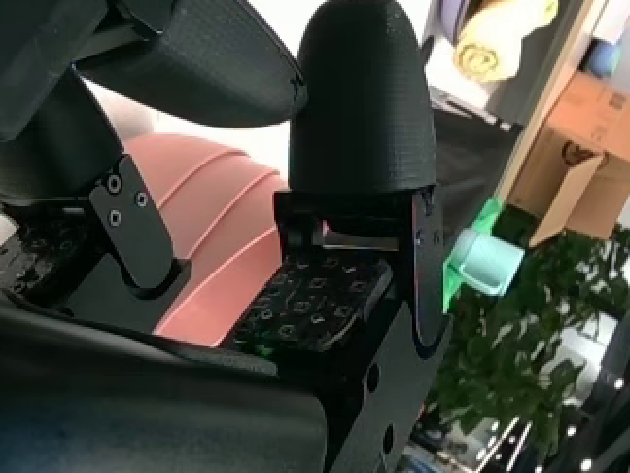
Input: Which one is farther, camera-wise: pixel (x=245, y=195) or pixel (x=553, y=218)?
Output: pixel (x=553, y=218)
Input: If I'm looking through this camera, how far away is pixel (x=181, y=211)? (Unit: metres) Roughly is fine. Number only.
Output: 0.3
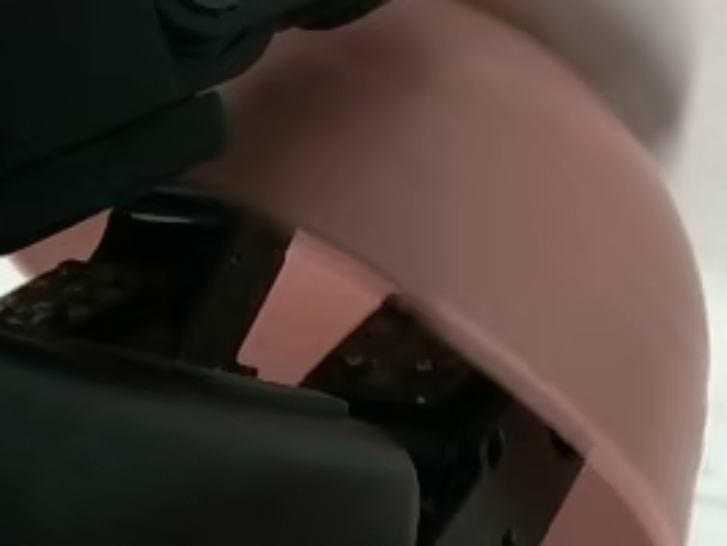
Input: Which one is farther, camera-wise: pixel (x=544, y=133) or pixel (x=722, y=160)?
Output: pixel (x=722, y=160)
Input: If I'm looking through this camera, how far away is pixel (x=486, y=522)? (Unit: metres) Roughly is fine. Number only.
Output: 0.1
